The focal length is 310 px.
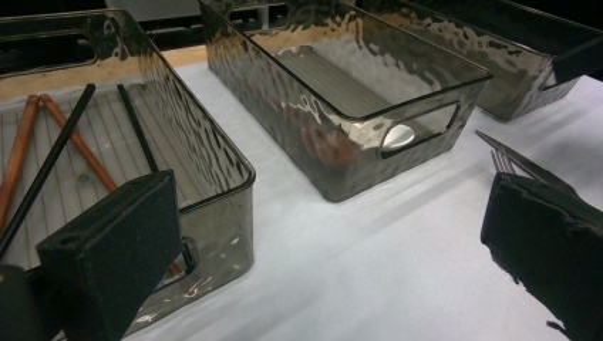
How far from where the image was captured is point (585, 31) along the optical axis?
0.365 metres

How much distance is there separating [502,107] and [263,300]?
12.51 inches

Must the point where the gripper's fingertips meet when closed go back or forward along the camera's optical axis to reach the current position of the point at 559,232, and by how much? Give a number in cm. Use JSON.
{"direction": "back", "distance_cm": 5.1}

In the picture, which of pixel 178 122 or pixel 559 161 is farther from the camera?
pixel 559 161

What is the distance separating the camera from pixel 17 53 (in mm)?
1372

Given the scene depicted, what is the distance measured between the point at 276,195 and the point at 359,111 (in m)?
0.145

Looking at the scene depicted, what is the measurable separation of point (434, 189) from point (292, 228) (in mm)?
124

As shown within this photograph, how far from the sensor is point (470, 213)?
23.7cm

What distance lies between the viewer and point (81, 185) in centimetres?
22.2

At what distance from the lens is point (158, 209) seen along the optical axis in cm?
7.5

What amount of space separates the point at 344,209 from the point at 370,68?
19.9 centimetres

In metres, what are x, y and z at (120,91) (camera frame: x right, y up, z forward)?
(-0.182, 0.080, 0.307)

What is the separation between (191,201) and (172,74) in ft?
0.289

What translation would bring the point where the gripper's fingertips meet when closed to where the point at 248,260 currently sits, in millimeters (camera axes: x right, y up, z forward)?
(-40, -44, 64)

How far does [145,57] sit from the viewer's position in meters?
0.265

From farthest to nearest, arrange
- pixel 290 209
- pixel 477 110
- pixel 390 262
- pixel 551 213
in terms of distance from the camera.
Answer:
1. pixel 477 110
2. pixel 290 209
3. pixel 390 262
4. pixel 551 213

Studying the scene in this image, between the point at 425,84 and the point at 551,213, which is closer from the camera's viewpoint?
the point at 551,213

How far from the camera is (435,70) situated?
0.940 feet

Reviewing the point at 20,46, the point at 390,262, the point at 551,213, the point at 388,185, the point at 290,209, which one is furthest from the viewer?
the point at 20,46

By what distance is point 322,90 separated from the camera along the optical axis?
34.9cm

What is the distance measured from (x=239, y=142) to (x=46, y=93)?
0.194 metres

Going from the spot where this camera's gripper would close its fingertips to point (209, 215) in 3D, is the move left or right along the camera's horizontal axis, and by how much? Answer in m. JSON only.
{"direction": "left", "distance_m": 0.049}

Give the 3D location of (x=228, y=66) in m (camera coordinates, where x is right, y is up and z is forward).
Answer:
(-0.075, 0.107, 0.314)

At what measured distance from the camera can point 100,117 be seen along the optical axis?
0.926 feet

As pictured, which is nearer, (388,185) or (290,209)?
(290,209)

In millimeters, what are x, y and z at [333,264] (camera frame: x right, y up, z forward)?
(20, -60, 196)

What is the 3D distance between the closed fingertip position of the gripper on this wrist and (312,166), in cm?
12.4
